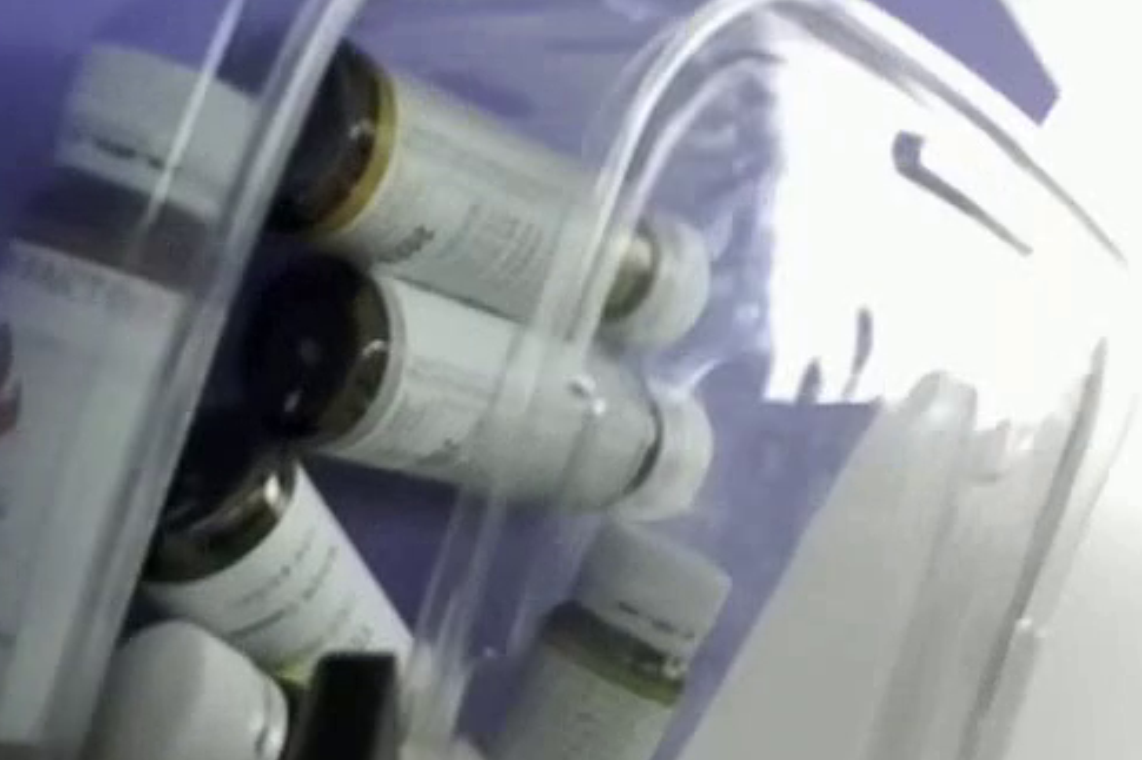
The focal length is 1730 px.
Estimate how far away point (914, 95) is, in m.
0.309
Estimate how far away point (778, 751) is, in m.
0.332
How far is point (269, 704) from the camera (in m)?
0.221
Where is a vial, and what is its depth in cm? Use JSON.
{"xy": [382, 363], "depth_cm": 21.5}
